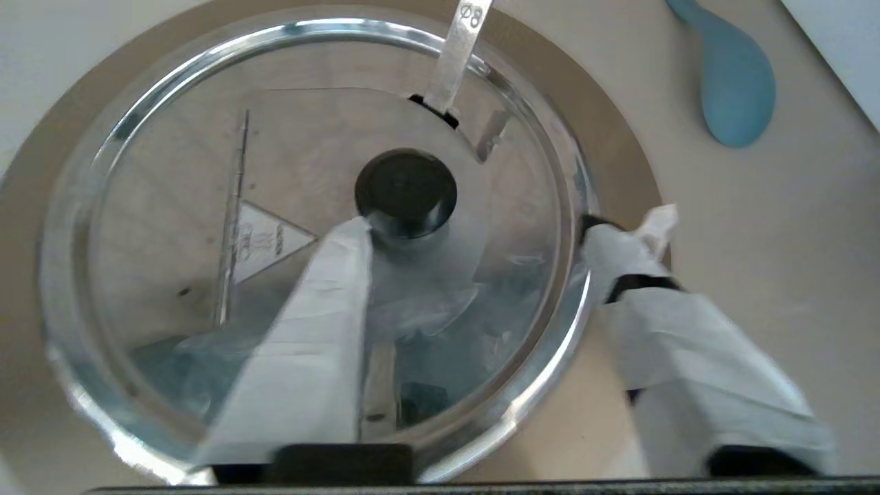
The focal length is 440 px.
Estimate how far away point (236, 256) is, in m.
0.20
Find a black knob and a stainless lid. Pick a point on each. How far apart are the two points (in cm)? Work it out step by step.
Black knob: at (405, 194), depth ≈ 19.3 cm
Stainless lid: at (171, 206), depth ≈ 20.6 cm
Gap in the image plane ≈ 11.1 cm
Depth gap = 20.6 − 19.3 = 1.3 cm
Straight-line distance = √(gap in the image plane² + depth gap²) = √(11.1² + 1.3²) = 11.2 cm
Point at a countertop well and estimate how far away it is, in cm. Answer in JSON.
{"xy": [619, 164], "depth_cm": 23.3}
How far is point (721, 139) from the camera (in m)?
0.24
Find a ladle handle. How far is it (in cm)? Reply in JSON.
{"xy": [458, 54], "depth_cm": 21.6}
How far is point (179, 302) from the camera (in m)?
0.19
